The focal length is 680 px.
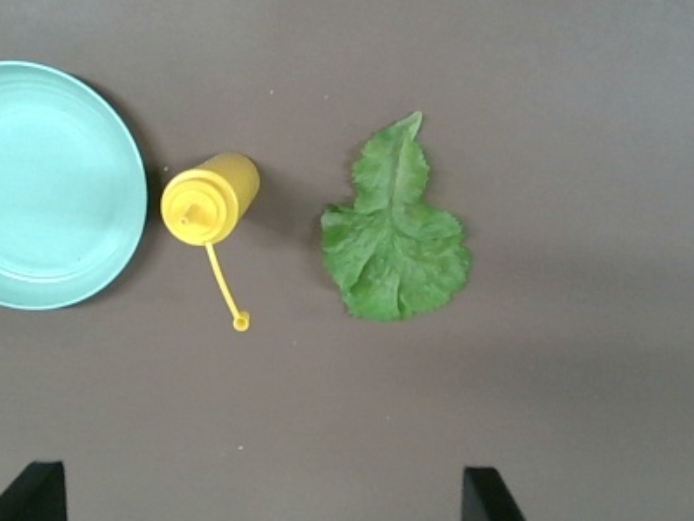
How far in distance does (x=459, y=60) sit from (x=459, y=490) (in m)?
0.376

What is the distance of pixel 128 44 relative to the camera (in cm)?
51.3

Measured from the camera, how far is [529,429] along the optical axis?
60.6cm

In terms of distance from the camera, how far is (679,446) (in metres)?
0.614

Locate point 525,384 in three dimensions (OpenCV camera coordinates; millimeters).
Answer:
(154, 107, 595)

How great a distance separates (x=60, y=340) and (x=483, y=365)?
367 millimetres

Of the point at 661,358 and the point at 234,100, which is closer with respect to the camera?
the point at 234,100

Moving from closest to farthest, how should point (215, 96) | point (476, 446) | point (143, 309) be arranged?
point (215, 96) → point (143, 309) → point (476, 446)

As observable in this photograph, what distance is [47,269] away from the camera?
0.550 metres

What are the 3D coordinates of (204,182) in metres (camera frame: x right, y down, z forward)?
(-0.084, -0.047, 0.395)

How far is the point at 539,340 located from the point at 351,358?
161mm

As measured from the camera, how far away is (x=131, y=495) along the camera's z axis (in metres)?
0.617

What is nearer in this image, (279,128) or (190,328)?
(279,128)

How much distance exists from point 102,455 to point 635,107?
543 mm

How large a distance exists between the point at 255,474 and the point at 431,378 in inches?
7.16

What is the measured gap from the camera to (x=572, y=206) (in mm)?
556

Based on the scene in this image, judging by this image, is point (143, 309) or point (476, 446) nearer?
point (143, 309)

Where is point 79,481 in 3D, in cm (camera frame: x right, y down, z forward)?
(-24.5, 20.3, 61.2)

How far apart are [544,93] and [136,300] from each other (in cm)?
37.4

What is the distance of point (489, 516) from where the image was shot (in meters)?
0.128

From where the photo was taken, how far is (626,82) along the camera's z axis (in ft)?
1.741

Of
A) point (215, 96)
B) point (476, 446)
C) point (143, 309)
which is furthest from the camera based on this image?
point (476, 446)

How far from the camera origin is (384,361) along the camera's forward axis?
0.587 meters
